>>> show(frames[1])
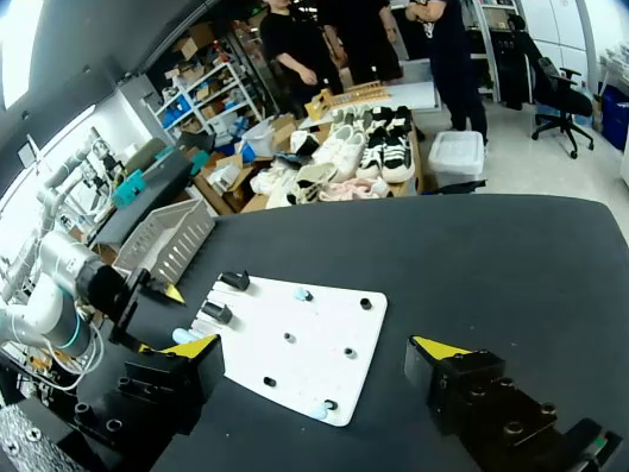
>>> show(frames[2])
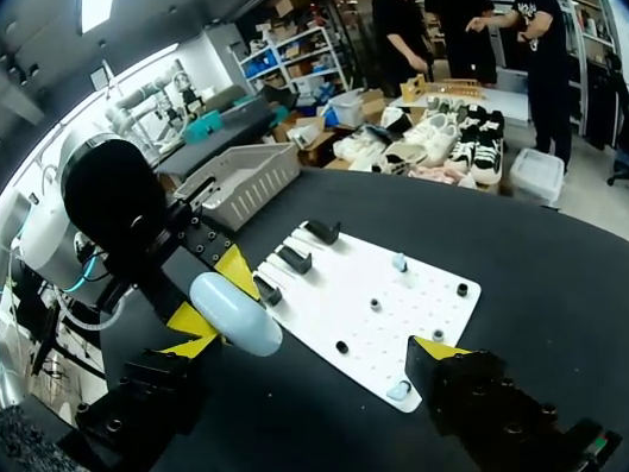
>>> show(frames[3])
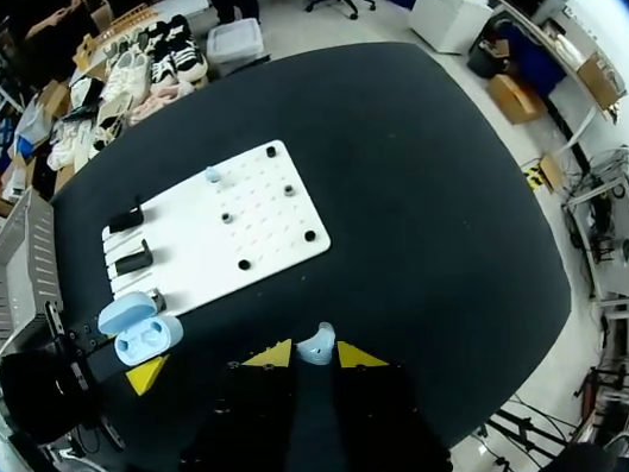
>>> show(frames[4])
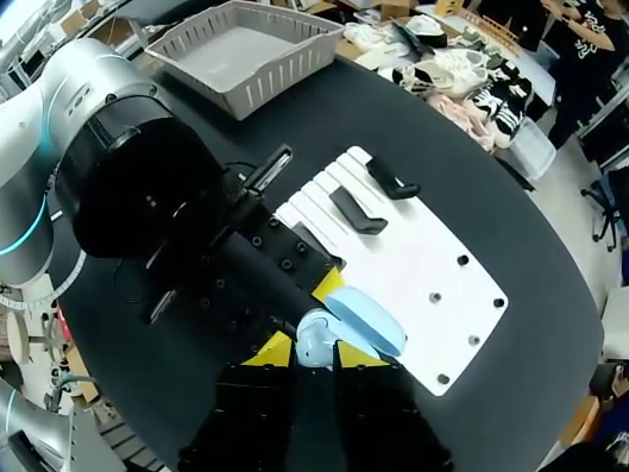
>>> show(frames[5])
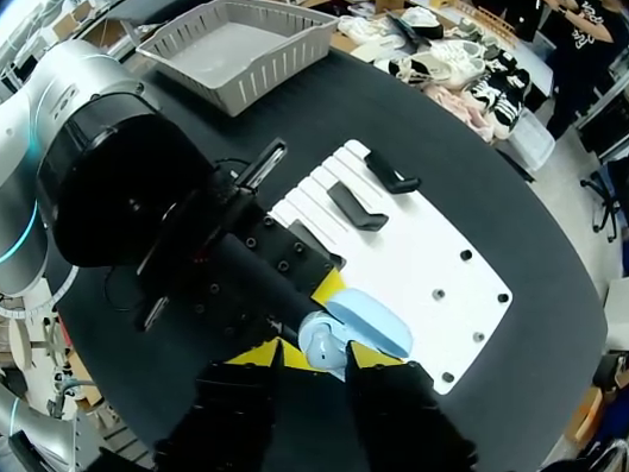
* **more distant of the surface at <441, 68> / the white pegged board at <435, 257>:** the surface at <441, 68>
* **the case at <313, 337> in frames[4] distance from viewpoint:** 11.2 cm
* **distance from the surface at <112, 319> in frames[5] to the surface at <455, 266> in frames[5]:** 45.6 cm
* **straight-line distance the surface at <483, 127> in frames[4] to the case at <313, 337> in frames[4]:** 74.4 cm
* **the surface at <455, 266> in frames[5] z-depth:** 25.8 cm
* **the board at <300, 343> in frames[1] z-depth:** 27.9 cm
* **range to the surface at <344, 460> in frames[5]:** 20.9 cm
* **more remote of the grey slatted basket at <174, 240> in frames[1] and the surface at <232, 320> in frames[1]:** the grey slatted basket at <174, 240> in frames[1]
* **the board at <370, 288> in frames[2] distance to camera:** 29.0 cm
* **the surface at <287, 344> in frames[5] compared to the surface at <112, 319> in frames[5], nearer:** the surface at <287, 344> in frames[5]
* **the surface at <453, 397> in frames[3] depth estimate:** 25.1 cm
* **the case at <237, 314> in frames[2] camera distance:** 11.1 cm
